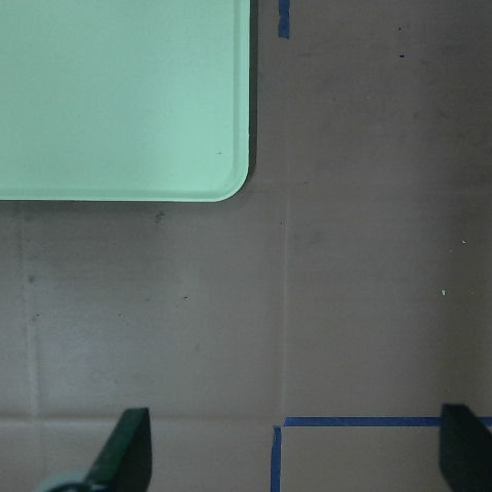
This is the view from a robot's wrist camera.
Operator: which direction should the robot hand go, and how much, to face the mint-green tray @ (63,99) straight on
Answer in a sentence.
Robot: The alignment correction needed for the mint-green tray in the gripper's frame is 191mm to the left and 163mm up.
Operator: How deep is the mint-green tray relative to the fingertips, in the gripper's pointing direction? Answer in a sentence.
Robot: Moving straight along its axis, the tool tip reaches the level of the mint-green tray after 288mm.
